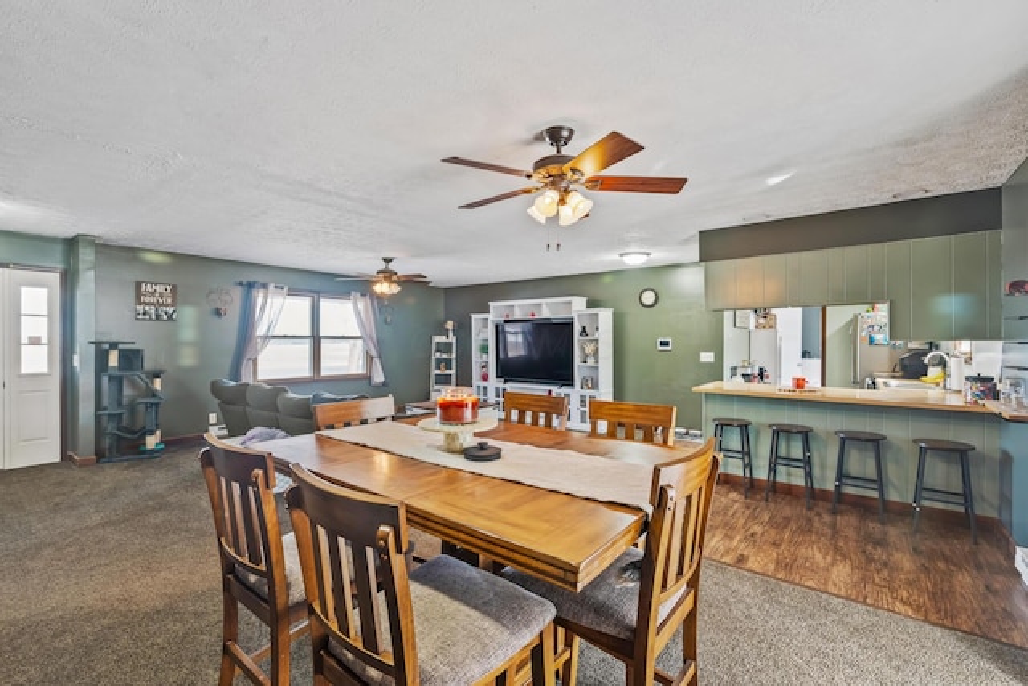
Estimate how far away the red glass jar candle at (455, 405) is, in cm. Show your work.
Edge pixels: (436, 405), (479, 405)
Real size ≈ 17.7 cm
Apparent size = 479 − 436 = 43 px
Focal length ≈ 470 px
Depth = focal length × real size / apparent size = 470 × 17.7 / 43 = 193.5 cm
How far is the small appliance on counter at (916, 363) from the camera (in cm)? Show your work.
Edge pixels: (898, 365), (928, 365)
Real size ≈ 28.6 cm
Apparent size = 928 − 898 = 30 px
Depth = focal length × real size / apparent size = 470 × 28.6 / 30 = 448.1 cm
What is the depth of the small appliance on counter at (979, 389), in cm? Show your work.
Edge pixels: (965, 389), (996, 389)
Real size ≈ 22.8 cm
Apparent size = 996 − 965 = 31 px
Depth = focal length × real size / apparent size = 470 × 22.8 / 31 = 345.7 cm
